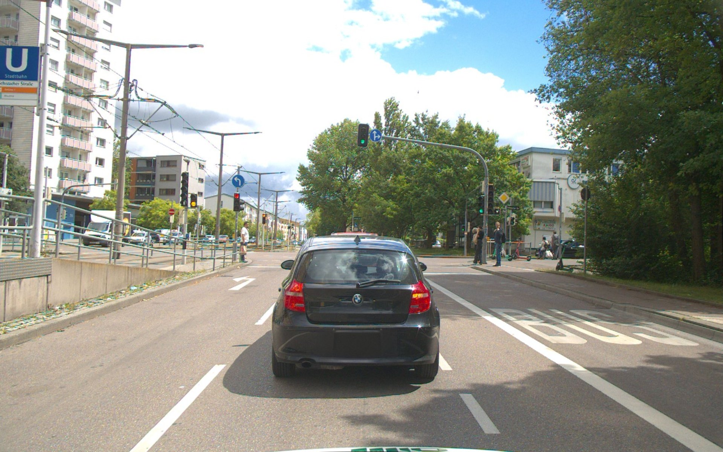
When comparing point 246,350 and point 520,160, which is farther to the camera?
point 520,160

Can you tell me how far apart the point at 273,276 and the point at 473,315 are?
1039cm

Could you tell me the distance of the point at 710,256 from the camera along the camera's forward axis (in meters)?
20.7

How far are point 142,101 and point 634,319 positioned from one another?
24109 mm

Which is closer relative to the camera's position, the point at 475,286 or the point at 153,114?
the point at 475,286

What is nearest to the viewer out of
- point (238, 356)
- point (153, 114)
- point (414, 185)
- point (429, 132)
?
point (238, 356)

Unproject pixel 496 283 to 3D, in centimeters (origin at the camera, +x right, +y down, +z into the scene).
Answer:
(394, 177, 1855)

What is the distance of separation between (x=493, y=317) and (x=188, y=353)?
573 cm

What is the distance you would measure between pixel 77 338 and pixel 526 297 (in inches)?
393

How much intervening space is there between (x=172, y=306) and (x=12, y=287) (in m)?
3.47

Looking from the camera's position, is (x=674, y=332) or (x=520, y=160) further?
(x=520, y=160)

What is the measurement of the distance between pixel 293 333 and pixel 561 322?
6289 millimetres

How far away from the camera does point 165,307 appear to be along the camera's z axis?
1158 centimetres

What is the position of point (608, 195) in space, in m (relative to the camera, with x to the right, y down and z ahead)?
(8.29, -0.88, 20.93)

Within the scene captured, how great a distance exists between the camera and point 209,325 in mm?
9519

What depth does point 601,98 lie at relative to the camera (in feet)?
53.3

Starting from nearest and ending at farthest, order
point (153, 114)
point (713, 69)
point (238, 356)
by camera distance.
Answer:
point (238, 356) < point (713, 69) < point (153, 114)

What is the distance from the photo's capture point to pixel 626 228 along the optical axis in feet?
66.8

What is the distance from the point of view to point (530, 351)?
309 inches

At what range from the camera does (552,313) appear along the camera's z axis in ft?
38.2

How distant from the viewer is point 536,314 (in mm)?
11479

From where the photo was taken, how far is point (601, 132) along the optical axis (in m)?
14.6

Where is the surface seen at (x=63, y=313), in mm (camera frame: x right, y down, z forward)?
(-4819, 1375, 9631)
